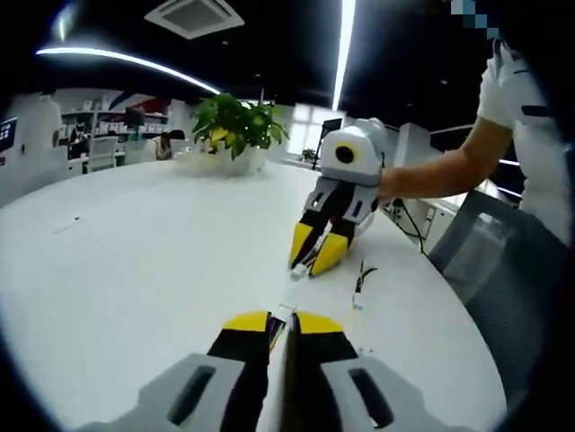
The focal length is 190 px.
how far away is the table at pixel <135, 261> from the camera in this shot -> 14.2 cm
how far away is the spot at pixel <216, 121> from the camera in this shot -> 53.7 cm
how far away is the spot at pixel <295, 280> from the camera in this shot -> 17.6 cm
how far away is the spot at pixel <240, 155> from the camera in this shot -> 61.9 cm
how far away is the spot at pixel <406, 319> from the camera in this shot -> 13.3 cm
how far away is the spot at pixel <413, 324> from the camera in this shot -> 12.7 cm
